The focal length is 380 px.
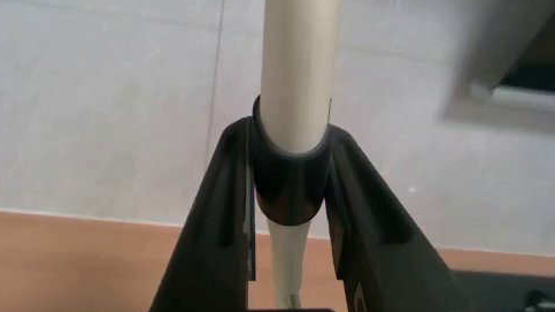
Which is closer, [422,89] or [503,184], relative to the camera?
[422,89]

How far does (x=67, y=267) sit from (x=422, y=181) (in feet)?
2.31

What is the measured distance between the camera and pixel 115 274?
24.01 inches

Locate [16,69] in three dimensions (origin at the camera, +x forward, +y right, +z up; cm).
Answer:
(60.1, -43.9, 14.5)

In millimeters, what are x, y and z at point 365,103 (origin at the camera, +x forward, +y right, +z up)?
(710, 165, 100)

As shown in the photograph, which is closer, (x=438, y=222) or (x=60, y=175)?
(x=60, y=175)

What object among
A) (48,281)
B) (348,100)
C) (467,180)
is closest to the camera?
(48,281)

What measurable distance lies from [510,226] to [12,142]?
3.631 feet

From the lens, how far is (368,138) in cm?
74.7

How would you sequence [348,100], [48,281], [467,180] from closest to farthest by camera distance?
1. [48,281]
2. [348,100]
3. [467,180]

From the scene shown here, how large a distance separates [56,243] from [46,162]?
0.16 m

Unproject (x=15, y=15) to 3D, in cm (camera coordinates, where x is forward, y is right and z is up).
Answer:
(56.1, -41.3, 22.1)

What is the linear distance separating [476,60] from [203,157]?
21.18 inches

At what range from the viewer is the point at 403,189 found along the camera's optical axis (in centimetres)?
82.2

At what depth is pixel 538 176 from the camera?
862 mm

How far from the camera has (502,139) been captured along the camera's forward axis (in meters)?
0.80

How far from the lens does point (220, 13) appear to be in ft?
1.96

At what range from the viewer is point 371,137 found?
748 mm

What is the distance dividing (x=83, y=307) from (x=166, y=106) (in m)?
0.35

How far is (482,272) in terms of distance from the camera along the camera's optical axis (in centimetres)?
84.2

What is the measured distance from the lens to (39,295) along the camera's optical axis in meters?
0.54

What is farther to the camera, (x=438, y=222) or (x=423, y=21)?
(x=438, y=222)

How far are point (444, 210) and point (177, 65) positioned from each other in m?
0.66
